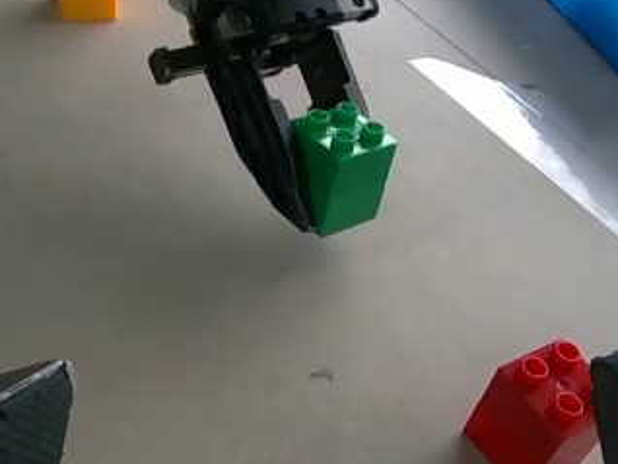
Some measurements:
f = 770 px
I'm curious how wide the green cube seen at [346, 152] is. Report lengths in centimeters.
approximately 3.5 cm
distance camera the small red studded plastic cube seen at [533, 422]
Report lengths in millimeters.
approximately 236 mm
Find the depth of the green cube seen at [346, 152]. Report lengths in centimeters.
approximately 28.4 cm
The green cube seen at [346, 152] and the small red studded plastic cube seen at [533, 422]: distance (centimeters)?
approximately 11.7 cm
